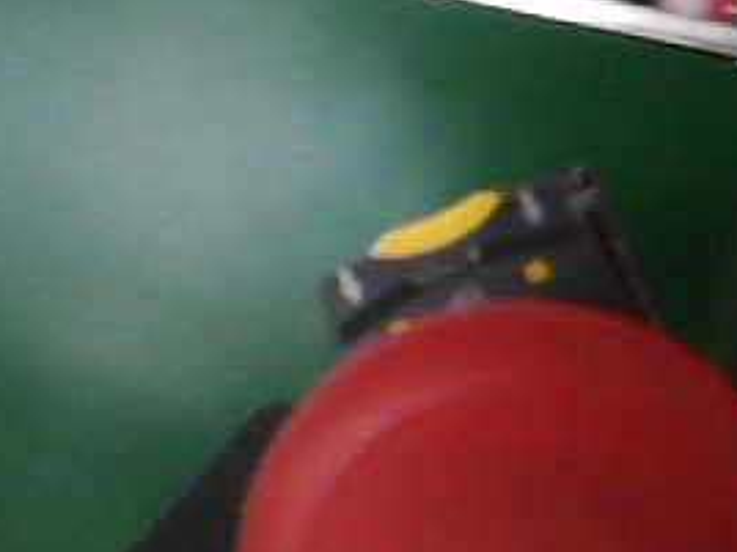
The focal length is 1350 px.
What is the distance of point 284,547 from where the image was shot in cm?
8.5

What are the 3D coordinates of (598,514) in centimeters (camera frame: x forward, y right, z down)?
(8.1, 1.4, 1.4)

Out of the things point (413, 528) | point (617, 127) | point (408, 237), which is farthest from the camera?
point (617, 127)

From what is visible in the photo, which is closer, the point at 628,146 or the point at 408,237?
the point at 408,237

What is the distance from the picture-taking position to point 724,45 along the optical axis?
0.208 m

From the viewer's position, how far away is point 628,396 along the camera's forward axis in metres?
0.083

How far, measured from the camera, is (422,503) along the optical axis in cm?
8.2

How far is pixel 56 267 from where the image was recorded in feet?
0.747

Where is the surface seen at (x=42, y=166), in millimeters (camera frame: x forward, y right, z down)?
(225, -52, -18)

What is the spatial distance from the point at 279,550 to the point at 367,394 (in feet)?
0.035

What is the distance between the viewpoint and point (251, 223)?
223mm

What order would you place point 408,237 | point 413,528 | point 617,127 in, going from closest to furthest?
point 413,528 → point 408,237 → point 617,127

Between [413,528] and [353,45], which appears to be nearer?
[413,528]

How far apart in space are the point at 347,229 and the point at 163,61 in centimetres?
4.0

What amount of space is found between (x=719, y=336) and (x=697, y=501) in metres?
0.140

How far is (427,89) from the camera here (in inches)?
8.49

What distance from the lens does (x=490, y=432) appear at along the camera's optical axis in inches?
3.23

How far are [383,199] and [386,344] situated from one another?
0.131 metres

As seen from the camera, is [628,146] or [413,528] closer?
[413,528]

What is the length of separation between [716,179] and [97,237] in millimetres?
100

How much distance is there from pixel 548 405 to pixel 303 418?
16 mm

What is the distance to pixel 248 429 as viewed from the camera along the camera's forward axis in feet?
0.366

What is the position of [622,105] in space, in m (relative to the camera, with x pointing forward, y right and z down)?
(0.212, 0.041, -0.027)
